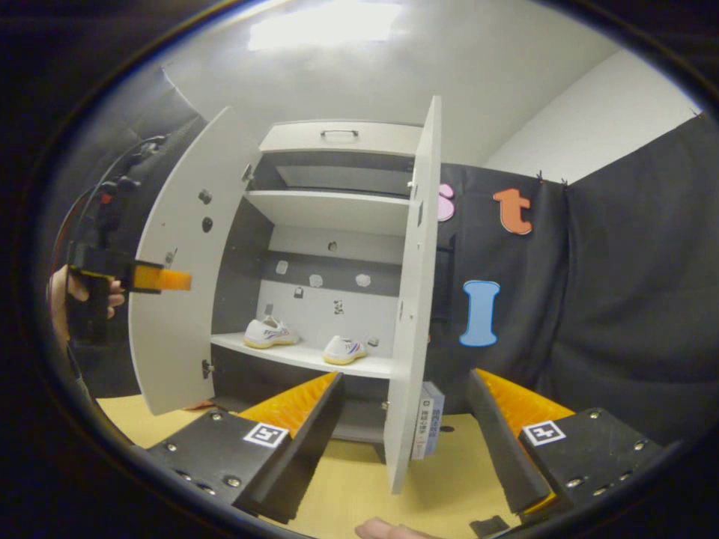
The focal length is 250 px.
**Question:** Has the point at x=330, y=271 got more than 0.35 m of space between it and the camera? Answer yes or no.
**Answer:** Yes.

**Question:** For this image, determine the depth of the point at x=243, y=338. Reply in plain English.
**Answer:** Approximately 0.606 m.

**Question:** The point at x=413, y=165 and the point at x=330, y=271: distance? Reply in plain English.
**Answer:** It comes to 0.474 m.

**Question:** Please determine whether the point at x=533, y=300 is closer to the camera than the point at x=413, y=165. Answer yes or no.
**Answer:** No.

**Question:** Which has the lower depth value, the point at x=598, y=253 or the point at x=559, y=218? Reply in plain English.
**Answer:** The point at x=598, y=253 is nearer the lens.

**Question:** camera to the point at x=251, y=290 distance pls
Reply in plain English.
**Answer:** The depth is 0.764 m.

